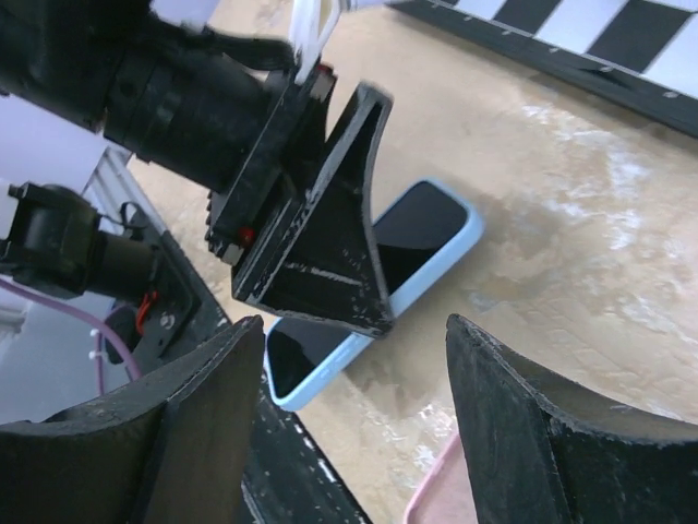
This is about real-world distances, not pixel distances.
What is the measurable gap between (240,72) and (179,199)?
0.362 m

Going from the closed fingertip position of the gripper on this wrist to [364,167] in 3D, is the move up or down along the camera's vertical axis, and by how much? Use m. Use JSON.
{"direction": "up", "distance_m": 0.066}

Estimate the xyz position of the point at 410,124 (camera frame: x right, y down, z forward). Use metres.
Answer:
(0.045, -0.099, 0.343)

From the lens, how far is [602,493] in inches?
2.15

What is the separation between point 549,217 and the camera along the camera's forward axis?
0.258 m

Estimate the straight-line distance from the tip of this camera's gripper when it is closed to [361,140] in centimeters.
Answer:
8.3

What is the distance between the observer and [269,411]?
34.6cm

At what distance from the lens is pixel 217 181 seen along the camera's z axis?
0.680 ft

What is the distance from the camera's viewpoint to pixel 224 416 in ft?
0.351

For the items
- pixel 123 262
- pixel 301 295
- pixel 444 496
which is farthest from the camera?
pixel 123 262

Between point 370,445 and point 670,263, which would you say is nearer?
point 670,263

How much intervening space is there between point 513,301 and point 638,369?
0.068m

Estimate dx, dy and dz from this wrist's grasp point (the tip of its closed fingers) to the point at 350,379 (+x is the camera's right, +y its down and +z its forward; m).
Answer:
(0.001, 0.049, 0.164)

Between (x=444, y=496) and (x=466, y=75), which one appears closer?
(x=444, y=496)

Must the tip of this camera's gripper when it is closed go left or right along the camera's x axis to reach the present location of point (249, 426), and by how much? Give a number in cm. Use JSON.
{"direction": "left", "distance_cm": 2.8}

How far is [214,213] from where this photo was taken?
21.5 cm

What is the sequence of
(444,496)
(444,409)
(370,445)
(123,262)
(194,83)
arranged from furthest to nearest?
(123,262) > (370,445) > (444,409) > (444,496) > (194,83)

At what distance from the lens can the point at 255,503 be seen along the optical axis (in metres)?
0.324

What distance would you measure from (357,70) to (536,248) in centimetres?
23.0

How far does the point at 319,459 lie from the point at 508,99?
0.851 feet

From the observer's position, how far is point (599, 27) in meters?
0.250

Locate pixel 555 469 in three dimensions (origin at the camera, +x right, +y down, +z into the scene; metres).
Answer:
(0.030, 0.030, 0.067)

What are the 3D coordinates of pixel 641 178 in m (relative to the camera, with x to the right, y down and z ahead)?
(0.147, -0.042, 0.234)

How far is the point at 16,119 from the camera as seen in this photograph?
614mm

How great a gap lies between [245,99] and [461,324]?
0.127 metres

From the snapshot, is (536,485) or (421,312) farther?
(421,312)

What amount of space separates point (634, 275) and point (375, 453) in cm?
17.4
